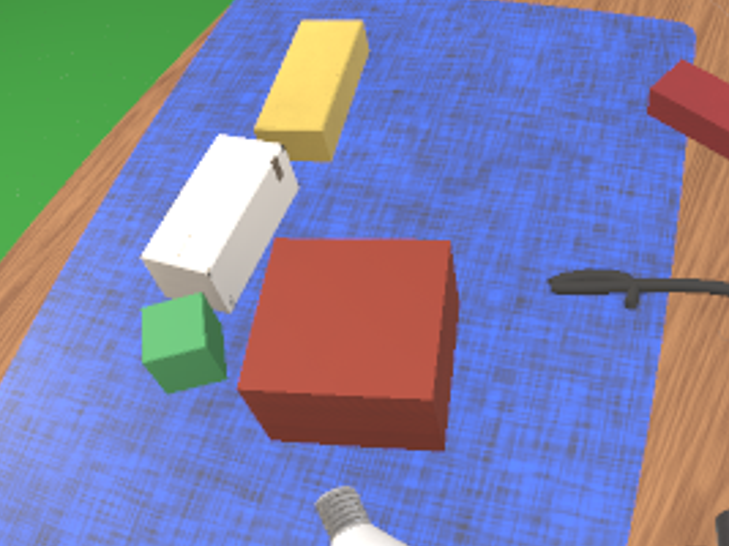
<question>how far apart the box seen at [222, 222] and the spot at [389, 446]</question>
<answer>About 4 in.</answer>
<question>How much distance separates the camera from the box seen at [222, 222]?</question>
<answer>Depth: 12 in.</answer>
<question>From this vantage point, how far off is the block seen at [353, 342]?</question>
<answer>The block seen at [353, 342] sits about 10 in away.</answer>
